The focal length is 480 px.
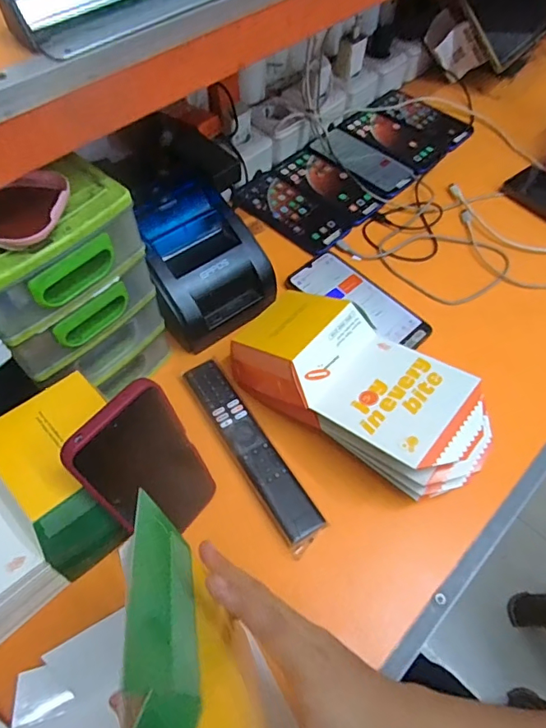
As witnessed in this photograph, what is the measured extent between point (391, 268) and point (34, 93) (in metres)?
0.427

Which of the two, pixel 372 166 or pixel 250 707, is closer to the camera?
pixel 250 707

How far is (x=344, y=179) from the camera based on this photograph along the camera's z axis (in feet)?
2.159

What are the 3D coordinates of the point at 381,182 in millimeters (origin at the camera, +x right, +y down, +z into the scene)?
(148, -247, 652)

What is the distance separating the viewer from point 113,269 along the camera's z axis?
375 mm

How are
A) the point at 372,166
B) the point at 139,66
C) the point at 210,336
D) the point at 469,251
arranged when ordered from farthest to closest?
1. the point at 372,166
2. the point at 469,251
3. the point at 210,336
4. the point at 139,66

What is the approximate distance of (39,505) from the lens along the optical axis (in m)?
0.333

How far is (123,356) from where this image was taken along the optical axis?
45.5 cm

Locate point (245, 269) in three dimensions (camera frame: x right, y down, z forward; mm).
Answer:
(-29, -100, 511)

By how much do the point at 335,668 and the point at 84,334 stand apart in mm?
300

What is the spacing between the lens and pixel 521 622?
45.46 inches

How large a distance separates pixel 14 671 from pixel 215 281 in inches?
15.90

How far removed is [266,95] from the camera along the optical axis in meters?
0.683

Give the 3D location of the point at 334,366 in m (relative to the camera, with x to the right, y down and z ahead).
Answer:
(0.056, 0.002, 0.440)

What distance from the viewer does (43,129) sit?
0.934 ft

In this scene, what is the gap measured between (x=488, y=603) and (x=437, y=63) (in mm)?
1194

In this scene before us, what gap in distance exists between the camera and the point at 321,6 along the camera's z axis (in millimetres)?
369

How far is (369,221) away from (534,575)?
110.5 cm

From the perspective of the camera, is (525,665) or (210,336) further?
(525,665)

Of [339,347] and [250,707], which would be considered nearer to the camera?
[250,707]

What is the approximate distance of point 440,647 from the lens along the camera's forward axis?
1203 millimetres

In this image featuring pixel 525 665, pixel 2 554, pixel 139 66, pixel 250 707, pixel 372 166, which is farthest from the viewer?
pixel 525 665

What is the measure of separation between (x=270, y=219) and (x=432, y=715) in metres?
0.527
